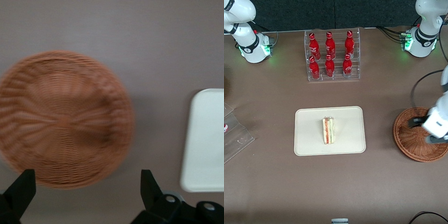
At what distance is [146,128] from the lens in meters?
0.44

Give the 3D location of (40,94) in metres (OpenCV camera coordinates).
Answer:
(-0.157, -0.039, 0.389)

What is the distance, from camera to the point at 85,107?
40.1 cm

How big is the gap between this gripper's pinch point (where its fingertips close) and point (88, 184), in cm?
25.4

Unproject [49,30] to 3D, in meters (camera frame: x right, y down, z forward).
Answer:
(-0.131, -0.170, 0.372)

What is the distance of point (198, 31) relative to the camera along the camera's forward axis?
39.9cm

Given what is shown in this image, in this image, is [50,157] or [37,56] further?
[50,157]

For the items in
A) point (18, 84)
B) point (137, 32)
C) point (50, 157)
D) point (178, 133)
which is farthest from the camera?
point (178, 133)

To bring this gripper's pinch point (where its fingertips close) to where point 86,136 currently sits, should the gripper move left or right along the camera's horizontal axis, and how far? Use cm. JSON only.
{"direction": "left", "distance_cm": 3.9}

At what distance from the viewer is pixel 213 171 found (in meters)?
0.47

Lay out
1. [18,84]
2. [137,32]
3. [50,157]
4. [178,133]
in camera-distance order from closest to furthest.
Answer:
[18,84]
[137,32]
[50,157]
[178,133]

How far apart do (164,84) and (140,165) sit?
0.20 m

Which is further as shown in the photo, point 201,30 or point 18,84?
point 201,30

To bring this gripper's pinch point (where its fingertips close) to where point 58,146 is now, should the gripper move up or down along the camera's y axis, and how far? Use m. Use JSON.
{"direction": "down", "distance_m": 0.027}

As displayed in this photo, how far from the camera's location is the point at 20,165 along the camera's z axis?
389 millimetres

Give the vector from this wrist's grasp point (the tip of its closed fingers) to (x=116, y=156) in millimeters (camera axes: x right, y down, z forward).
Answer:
(29, 42, 232)

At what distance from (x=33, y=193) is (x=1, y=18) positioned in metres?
0.37

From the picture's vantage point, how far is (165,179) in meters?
0.47

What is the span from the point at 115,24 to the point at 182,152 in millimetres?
339

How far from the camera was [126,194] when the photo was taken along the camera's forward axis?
47.1cm

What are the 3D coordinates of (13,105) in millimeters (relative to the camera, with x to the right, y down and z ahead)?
(-214, -14, 380)

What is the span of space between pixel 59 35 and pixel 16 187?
0.34m

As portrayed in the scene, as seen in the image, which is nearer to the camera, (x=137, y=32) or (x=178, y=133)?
(x=137, y=32)

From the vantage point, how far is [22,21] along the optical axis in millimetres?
364

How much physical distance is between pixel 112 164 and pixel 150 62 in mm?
237

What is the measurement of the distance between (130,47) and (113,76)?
0.09 m

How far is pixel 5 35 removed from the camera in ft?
1.21
